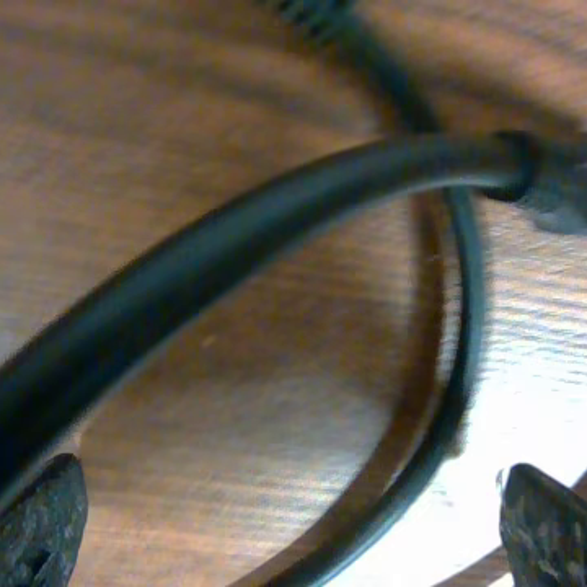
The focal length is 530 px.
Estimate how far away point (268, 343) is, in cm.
10.0
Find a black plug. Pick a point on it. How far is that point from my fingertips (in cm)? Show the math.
Where the fingertips would meet: at (297, 486), depth: about 9.5 cm
Black plug: at (573, 194), depth: about 9.3 cm
Ahead = object depth - fingertip depth = 9.3 - 9.5 = -0.2 cm
Right of the fingertips: about 4.9 cm
Down from the fingertips: about -5.2 cm
Straight-line distance = sqrt(ahead^2 + right^2 + down^2) = sqrt((-0.2)^2 + 4.9^2 + (-5.2)^2) = 7.1 cm
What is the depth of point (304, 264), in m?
0.097
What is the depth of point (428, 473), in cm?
10.5
